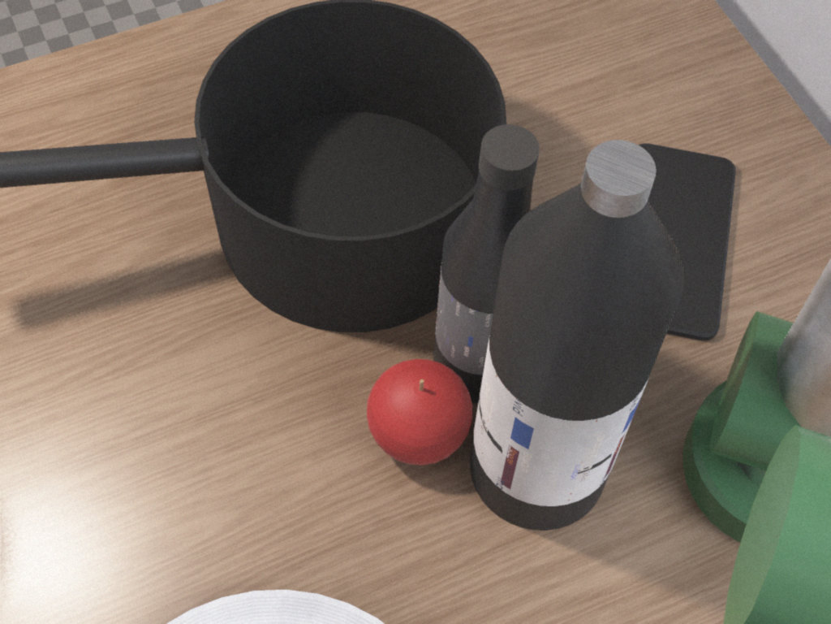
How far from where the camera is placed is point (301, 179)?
0.904 metres

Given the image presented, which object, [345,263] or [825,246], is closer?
[345,263]

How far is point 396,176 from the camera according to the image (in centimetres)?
90.8

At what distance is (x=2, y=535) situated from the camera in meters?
0.762

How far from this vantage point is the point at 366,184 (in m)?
0.903

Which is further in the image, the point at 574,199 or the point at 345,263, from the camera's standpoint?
the point at 345,263

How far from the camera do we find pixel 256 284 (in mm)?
833

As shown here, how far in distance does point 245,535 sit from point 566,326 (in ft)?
0.959

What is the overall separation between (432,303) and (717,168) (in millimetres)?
245

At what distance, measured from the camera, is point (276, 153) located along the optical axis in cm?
91.5

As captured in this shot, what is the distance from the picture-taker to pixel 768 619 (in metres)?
0.446

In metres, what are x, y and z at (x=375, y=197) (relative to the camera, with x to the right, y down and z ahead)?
(-0.029, -0.083, 0.897)

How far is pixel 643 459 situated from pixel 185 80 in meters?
0.452

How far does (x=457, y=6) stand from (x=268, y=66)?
8.22 inches

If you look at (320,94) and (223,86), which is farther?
(320,94)

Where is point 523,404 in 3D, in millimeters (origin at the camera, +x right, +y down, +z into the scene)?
(56, 48, 646)

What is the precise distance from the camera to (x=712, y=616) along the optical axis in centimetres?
74.9
